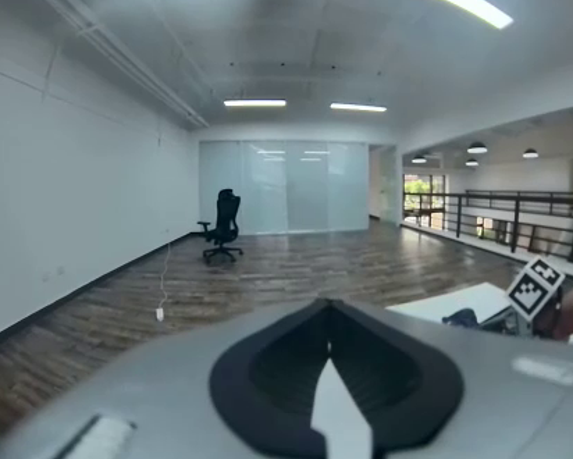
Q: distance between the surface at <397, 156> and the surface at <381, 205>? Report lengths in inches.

55.6 inches

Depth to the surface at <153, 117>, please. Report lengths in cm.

298.7 centimetres

